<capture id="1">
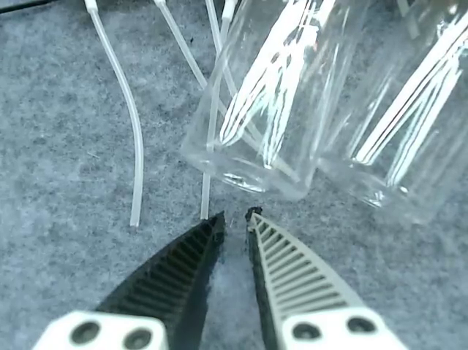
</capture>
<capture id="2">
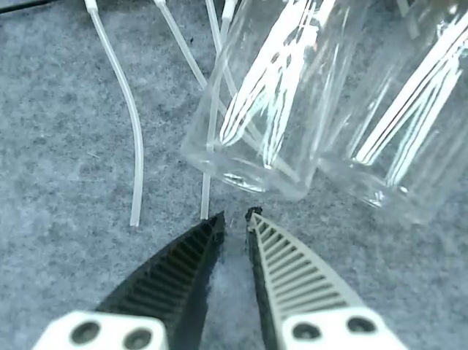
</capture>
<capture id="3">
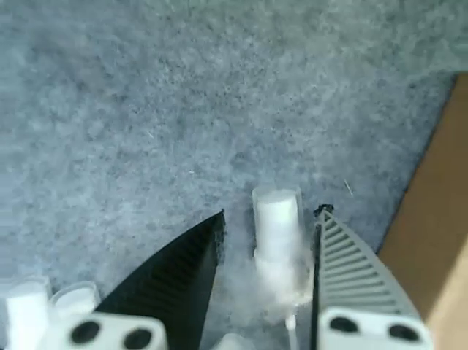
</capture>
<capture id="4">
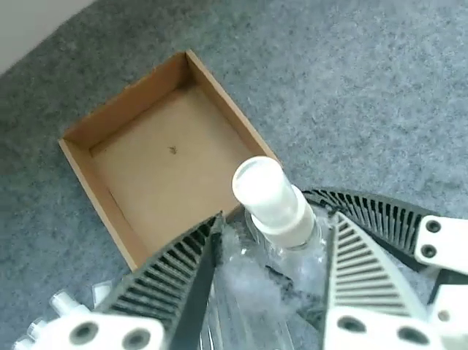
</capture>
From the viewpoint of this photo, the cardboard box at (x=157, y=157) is thirty-four centimetres away.
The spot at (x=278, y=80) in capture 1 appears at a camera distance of thirteen centimetres.
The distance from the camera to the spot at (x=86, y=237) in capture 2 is fourteen centimetres.
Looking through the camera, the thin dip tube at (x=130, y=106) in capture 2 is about fourteen centimetres away.
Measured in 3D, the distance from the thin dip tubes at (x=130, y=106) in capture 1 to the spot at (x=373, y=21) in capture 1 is eleven centimetres.
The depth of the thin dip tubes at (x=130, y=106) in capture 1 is fourteen centimetres.
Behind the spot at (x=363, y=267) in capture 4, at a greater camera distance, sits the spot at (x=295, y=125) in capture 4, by twenty-four centimetres.
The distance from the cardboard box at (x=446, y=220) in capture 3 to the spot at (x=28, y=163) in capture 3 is fifteen centimetres.
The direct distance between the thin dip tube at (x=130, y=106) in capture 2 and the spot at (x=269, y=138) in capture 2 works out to six centimetres.
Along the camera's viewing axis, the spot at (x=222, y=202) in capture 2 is fourteen centimetres out.
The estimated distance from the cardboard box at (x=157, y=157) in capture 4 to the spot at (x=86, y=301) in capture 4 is fifteen centimetres.
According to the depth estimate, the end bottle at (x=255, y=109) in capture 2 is thirteen centimetres from the camera.
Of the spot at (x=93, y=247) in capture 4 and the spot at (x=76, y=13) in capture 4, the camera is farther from the spot at (x=76, y=13) in capture 4.
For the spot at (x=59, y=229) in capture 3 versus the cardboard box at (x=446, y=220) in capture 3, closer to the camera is the cardboard box at (x=446, y=220) in capture 3.
